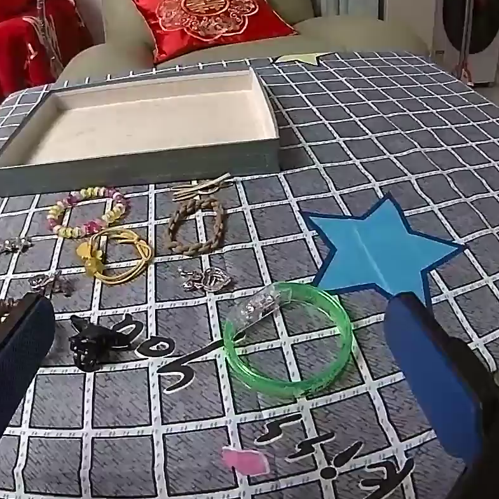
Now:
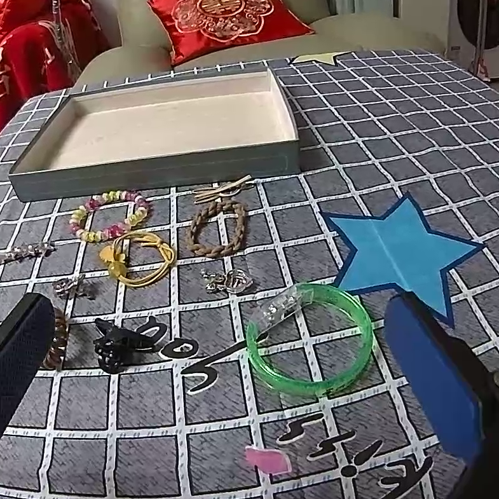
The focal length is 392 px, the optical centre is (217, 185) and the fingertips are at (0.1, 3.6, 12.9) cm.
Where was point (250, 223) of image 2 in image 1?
[229, 221]
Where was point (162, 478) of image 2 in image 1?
[138, 479]
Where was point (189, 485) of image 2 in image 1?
[166, 486]
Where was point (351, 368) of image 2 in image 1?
[330, 368]
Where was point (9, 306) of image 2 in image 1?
out of view
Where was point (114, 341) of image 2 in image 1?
[90, 339]
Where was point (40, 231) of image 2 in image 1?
[17, 226]
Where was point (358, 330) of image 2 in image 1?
[337, 330]
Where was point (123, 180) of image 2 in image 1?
[101, 176]
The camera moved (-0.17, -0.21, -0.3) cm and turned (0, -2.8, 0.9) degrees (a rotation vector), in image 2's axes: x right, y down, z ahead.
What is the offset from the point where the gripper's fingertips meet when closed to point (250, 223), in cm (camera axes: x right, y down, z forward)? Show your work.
Same point in image 1: (229, 221)
Lens distortion: small
Without the rotation = (229, 221) rotated by (0, 2.8, -0.9) degrees = (249, 221)
Shift in y = 221 - 223 = -2 px, too small to triangulate
Depth ≈ 31.0 cm
Right of the camera = (x - centre x) × depth / focal length = (250 - 217) × 31.0 / 392 = 2.6 cm
Down from the camera = (y - centre y) × depth / focal length = (223 - 185) × 31.0 / 392 = 3.0 cm
From the fingertips = (right, down, depth) - fingertips = (2.6, 3.0, 31.0) - (0.1, 3.6, 12.9) = (2.5, -0.6, 18.1) cm
Would closing now pinch that exact spot? no
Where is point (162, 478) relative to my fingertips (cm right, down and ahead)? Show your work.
Same point in image 1: (138, 479)
Lens distortion: too large to triangulate
Depth ≈ 15.5 cm
Right of the camera ≈ -2.8 cm
Down from the camera ≈ 14.8 cm
From the fingertips = (right, down, depth) - fingertips = (-2.8, 14.8, 15.5) - (0.1, 3.6, 12.9) = (-2.9, 11.2, 2.6) cm
Would closing now pinch that exact spot? no
